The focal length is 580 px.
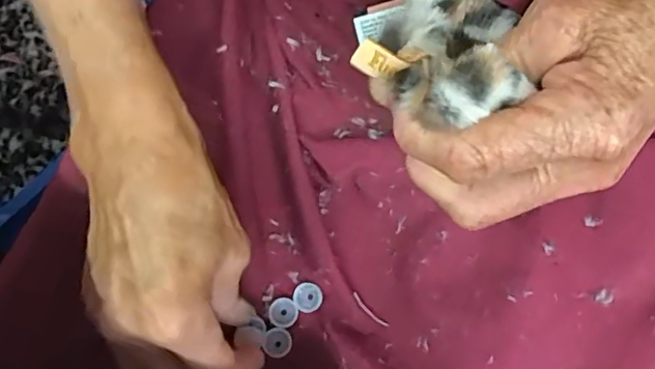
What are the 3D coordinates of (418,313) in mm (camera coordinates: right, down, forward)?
(46, 66, 293)

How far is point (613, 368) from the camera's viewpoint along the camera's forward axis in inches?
10.51

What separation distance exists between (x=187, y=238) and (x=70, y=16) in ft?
0.36

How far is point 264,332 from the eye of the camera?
1.094ft

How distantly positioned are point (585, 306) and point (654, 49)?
5.30 inches

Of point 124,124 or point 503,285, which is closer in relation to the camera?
point 124,124

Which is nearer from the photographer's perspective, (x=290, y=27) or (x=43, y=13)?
(x=43, y=13)

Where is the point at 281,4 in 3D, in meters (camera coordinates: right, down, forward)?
(-0.024, -0.094, 0.301)

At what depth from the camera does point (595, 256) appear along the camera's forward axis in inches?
10.95

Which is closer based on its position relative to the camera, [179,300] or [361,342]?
[179,300]

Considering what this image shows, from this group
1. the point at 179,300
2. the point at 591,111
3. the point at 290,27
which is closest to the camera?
the point at 591,111

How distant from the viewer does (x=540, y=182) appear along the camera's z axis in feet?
0.67

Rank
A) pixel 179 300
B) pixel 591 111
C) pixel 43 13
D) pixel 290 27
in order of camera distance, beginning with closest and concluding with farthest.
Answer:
pixel 591 111, pixel 179 300, pixel 43 13, pixel 290 27

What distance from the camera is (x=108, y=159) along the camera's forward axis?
0.25 meters

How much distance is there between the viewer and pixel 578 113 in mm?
182

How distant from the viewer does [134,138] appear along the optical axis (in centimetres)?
24.5

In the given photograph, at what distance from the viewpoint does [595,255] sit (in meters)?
0.28

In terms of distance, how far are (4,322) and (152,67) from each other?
0.18 metres

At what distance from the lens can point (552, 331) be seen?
266mm

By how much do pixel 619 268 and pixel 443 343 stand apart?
0.09 meters

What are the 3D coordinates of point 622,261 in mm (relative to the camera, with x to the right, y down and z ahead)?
(143, 37, 279)

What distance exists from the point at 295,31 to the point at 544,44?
5.49 inches

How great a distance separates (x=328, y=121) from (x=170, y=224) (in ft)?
0.36
